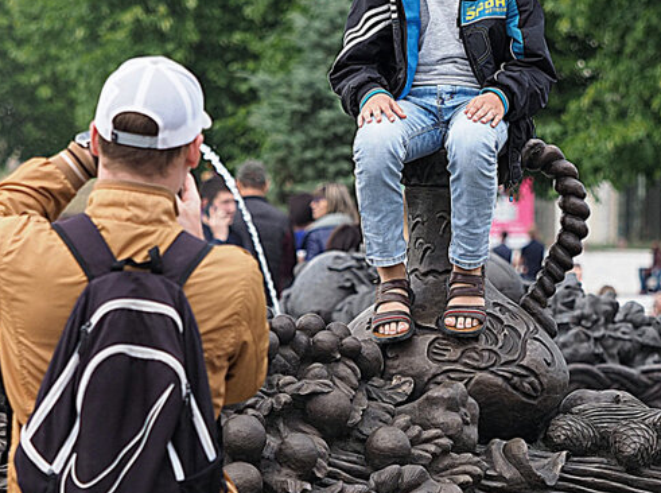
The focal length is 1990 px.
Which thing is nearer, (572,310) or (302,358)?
(302,358)

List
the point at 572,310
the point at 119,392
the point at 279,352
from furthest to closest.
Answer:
1. the point at 572,310
2. the point at 279,352
3. the point at 119,392

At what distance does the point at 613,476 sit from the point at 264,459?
1146mm

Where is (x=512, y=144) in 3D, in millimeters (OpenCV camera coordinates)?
(587, -328, 6395)

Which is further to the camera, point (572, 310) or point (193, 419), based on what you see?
point (572, 310)

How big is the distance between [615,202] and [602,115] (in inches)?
1079

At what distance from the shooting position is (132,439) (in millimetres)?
3590

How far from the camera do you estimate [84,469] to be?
3.59m

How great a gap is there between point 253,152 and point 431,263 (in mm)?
26595

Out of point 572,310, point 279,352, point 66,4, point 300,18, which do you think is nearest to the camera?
point 279,352

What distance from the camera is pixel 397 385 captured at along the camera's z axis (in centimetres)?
614

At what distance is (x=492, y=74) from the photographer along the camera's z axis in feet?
20.6

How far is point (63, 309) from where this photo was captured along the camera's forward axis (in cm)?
370

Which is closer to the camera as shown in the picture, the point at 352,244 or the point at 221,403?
the point at 221,403

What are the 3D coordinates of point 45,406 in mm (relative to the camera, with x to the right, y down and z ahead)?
(-515, 288, 3622)

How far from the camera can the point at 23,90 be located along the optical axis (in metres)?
44.6

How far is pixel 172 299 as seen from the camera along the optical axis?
12.0ft

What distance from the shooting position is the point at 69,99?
137 ft

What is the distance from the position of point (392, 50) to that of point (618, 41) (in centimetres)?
2314

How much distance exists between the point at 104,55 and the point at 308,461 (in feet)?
96.9

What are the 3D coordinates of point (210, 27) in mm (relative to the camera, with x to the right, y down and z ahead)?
(-2076, -3790, 34367)

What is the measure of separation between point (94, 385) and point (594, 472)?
282 centimetres

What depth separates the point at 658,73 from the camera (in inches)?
1117
